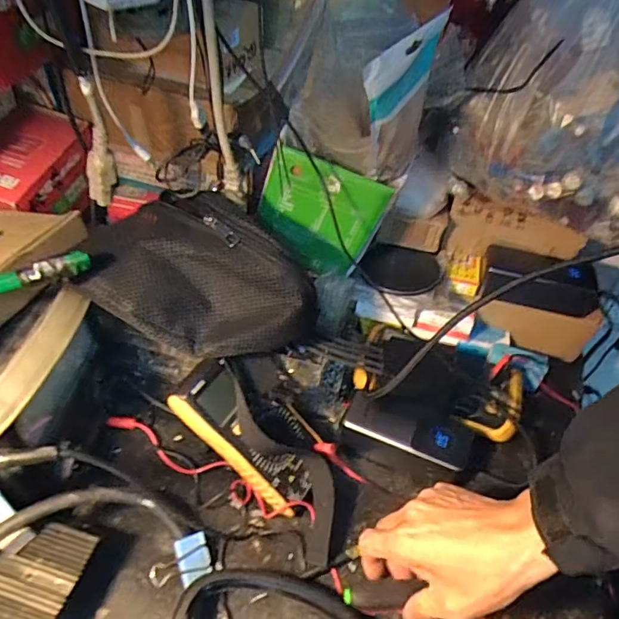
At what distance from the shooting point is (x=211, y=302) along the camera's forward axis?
42.8 cm

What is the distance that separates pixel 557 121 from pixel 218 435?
0.405 m

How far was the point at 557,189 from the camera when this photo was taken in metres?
0.436

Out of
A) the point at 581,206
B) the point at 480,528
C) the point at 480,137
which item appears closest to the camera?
the point at 480,528

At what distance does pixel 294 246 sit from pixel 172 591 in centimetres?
36.0

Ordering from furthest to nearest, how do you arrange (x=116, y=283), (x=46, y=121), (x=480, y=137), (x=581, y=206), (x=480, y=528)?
(x=46, y=121), (x=480, y=137), (x=581, y=206), (x=116, y=283), (x=480, y=528)

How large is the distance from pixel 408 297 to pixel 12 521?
0.445m

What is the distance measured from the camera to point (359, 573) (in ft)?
1.441

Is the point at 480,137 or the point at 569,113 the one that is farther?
the point at 480,137

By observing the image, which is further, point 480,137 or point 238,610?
point 480,137

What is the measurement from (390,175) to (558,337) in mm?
329

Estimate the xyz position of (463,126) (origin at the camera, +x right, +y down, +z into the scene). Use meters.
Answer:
(0.162, -0.193, 0.505)

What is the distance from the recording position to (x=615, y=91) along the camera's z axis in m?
0.385

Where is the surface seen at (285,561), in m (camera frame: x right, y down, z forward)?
(-0.022, 0.236, 0.448)

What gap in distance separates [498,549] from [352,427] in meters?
0.189

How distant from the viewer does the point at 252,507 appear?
485mm

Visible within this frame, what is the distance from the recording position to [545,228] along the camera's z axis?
1.894ft

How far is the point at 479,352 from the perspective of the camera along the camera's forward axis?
61.6 cm

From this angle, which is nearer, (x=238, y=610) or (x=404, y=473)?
(x=238, y=610)

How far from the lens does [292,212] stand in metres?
0.514

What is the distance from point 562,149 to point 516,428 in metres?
0.286

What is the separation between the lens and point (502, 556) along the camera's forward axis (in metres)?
0.339

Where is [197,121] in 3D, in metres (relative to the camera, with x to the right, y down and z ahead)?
(-0.099, -0.166, 0.423)
